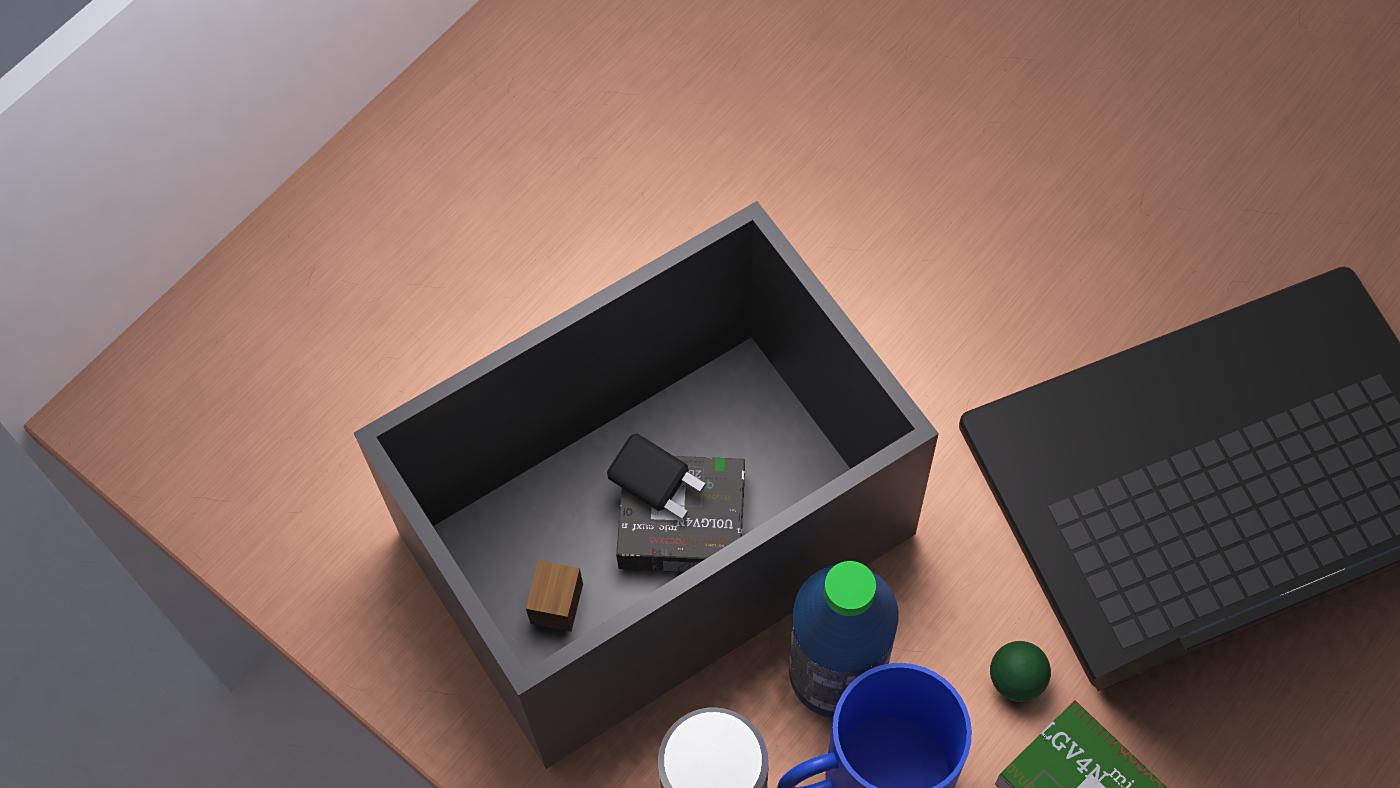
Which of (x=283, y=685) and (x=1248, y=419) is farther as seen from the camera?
(x=283, y=685)

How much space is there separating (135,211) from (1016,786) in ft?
2.342

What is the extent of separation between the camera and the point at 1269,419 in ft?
4.343

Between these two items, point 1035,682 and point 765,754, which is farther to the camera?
point 1035,682

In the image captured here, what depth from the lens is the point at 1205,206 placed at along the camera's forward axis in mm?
1415

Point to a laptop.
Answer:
[1205, 474]

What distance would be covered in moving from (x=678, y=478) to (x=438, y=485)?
0.162m

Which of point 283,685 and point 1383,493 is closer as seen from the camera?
point 1383,493

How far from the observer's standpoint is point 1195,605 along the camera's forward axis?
1.266m

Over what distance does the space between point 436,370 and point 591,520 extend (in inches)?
6.56

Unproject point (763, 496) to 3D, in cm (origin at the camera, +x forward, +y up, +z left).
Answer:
(131.7, -7.2, -4.4)

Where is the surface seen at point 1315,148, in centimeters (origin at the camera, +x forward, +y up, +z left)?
(143.5, 18.7, -47.0)

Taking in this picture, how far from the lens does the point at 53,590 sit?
1.985m

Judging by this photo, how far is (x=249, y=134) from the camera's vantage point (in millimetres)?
1366

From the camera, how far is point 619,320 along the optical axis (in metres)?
1.225

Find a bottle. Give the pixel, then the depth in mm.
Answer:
(839, 632), 1129 mm

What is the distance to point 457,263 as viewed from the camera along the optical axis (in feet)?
4.614

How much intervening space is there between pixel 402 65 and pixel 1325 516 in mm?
769

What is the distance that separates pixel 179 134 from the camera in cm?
129.9
